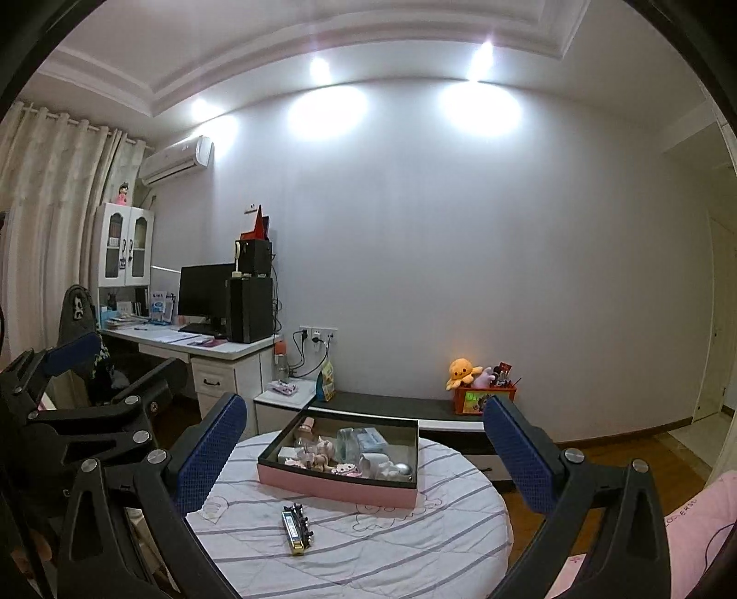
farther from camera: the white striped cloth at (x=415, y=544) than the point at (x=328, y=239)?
no
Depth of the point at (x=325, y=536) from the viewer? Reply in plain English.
Close to 31.8 cm.
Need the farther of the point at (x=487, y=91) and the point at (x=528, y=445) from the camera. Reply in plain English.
The point at (x=487, y=91) is further.
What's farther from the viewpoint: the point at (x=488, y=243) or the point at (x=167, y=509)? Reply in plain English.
The point at (x=488, y=243) is the farther one.
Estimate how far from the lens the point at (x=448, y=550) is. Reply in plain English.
28.0 cm or so.
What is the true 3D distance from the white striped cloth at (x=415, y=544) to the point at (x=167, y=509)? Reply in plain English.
~39.7 cm
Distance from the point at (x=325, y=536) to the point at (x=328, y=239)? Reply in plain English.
155.4 cm or so.
